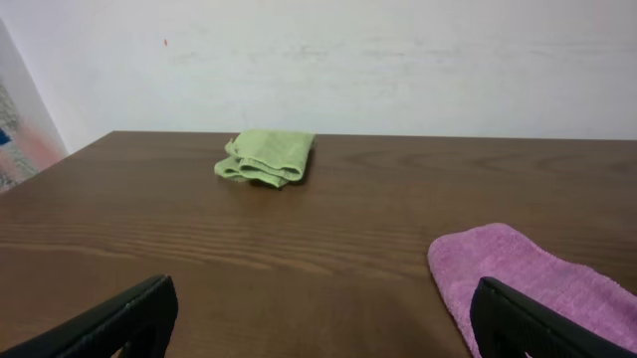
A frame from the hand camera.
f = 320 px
The arm's lateral step to align the jaws with the purple cloth @ (x=490, y=250) is 6.9 in to the right.
The green cloth @ (x=269, y=152) lies ahead of the gripper tips, along the gripper axis, by 15.0 in.
Moving straight along its axis, the tool tip reaches the level of the purple cloth @ (x=490, y=250) after 7.8 in.
To line up with the green cloth @ (x=269, y=152), the gripper must shift left.
